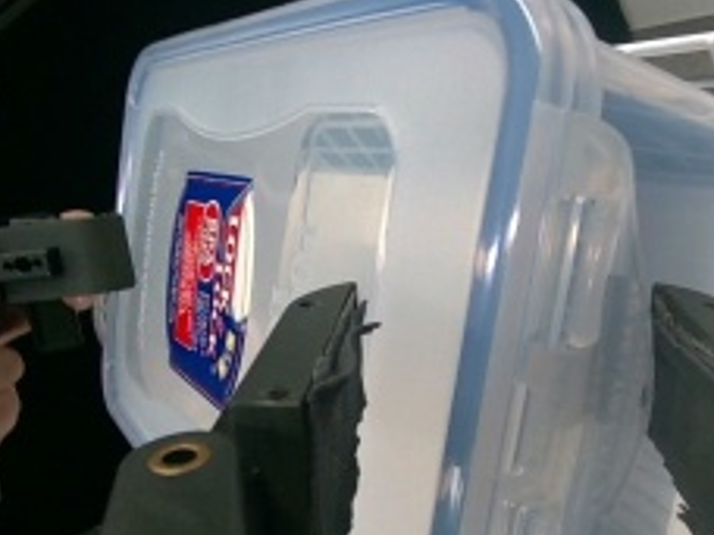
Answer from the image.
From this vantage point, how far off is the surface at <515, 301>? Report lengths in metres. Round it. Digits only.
0.08
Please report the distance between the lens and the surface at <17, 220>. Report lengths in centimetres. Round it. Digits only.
22
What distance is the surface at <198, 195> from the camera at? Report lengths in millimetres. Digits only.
243
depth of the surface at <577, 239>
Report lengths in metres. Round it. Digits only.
0.09
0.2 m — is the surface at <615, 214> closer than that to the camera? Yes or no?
yes
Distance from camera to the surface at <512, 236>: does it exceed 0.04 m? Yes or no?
yes
